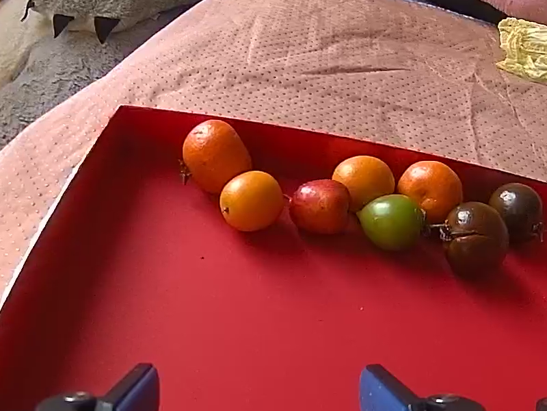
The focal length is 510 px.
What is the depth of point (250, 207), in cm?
25.2
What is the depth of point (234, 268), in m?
0.25
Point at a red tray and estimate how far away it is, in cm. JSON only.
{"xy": [257, 331], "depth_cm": 22.5}
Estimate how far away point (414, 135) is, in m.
0.37
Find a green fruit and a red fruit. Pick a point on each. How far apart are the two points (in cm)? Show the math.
Green fruit: pixel (390, 220), depth ~ 25.8 cm
Red fruit: pixel (318, 205), depth ~ 25.8 cm
Offset in the image plane ~ 3.9 cm
Depth offset = 25.8 - 25.8 = 0.0 cm
Straight-line distance = sqrt(offset in the image plane**2 + depth offset**2) = sqrt(3.9**2 + 0.0**2) = 3.9 cm
